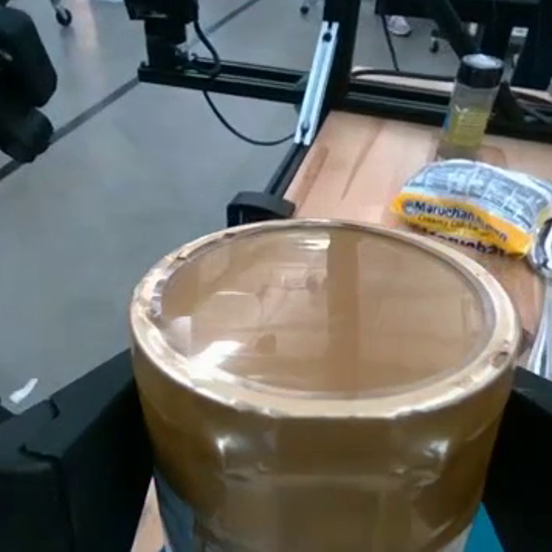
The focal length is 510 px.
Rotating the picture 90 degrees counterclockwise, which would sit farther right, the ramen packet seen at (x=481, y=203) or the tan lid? The tan lid.
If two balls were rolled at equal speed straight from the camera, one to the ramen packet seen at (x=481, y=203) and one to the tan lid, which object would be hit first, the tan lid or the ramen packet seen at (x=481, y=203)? The tan lid.
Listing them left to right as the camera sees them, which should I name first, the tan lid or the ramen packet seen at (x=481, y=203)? The tan lid.
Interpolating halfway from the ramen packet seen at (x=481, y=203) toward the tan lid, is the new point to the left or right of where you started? Left.
